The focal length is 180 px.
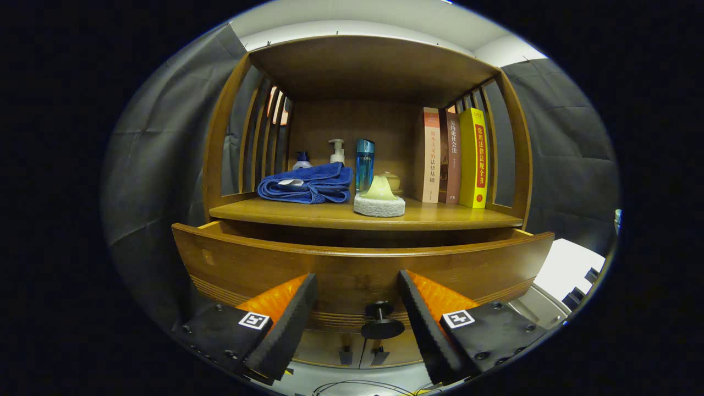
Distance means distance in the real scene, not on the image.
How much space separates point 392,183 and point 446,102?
1.336 ft

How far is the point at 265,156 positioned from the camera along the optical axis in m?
0.42

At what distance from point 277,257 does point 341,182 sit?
0.788 feet

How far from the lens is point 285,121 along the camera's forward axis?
53.5 centimetres

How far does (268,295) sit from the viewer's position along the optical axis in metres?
0.10

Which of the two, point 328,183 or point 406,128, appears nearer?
point 328,183

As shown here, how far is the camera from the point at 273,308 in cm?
8.3

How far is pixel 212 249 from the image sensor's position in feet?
0.49

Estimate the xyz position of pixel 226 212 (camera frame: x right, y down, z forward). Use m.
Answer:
(-0.210, 0.014, 0.236)

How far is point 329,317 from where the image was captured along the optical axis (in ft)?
0.50

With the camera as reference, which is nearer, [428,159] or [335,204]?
[335,204]

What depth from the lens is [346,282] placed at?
147mm

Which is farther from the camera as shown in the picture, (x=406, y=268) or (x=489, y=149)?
(x=489, y=149)

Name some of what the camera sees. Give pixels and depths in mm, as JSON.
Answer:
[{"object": "books", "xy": [452, 157], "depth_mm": 404}, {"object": "drawer", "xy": [352, 263], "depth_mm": 145}, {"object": "folded towel", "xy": [307, 184], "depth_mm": 325}]

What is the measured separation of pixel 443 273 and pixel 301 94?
0.68m

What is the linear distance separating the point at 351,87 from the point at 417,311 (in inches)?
24.46

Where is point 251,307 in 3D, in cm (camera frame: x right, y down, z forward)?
(-6.4, 7.1, 7.7)

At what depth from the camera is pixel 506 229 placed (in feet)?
0.77
